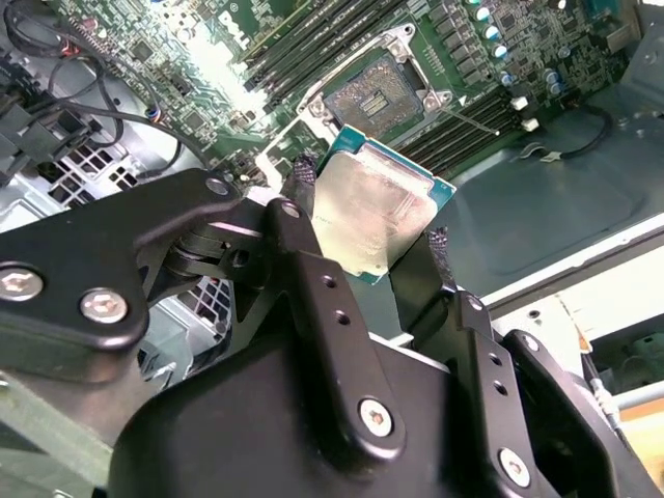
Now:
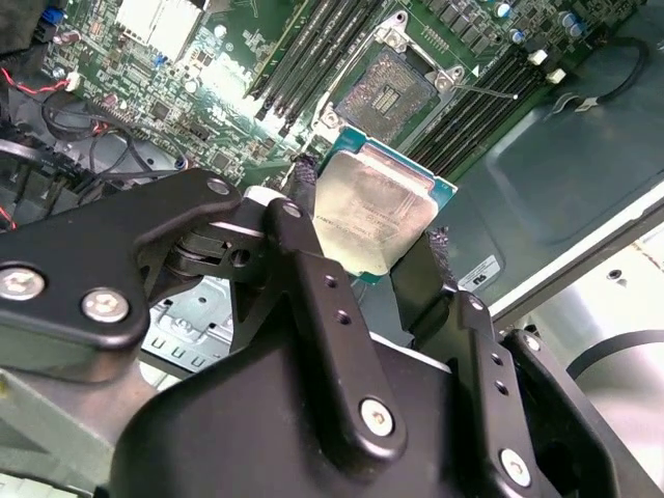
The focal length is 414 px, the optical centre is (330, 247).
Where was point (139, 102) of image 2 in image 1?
[121, 35]
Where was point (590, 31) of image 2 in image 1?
[567, 93]
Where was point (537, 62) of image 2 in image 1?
[518, 108]
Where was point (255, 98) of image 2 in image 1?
[248, 66]
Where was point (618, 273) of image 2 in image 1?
[537, 314]
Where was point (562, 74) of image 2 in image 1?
[536, 124]
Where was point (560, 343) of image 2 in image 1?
hidden
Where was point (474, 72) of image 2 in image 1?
[461, 100]
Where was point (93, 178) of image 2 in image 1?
[51, 103]
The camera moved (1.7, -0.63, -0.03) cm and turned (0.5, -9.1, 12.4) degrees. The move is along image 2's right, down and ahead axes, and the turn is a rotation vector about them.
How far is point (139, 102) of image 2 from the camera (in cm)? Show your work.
In image 1: (121, 35)
Lens distortion: small
Corrected for the turn = (121, 35) rotated by (-0.5, 9.1, -12.4) degrees = (162, 93)
Shift in x = 162 − 139 = 23 px
Pixels from centre = 162 − 330 = -168 px
Depth = (focal length × move right − pixels from centre × move ahead) ÷ shift = (414 × 1.7 − (-168) × (-0.03)) ÷ 23 = (703.8 − 5.04) ÷ 23 = 698.76 ÷ 23 = 30.4 cm
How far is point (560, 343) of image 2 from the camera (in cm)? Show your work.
In image 1: hidden, so can't triangulate
Estimated depth ≈ 37.3 cm
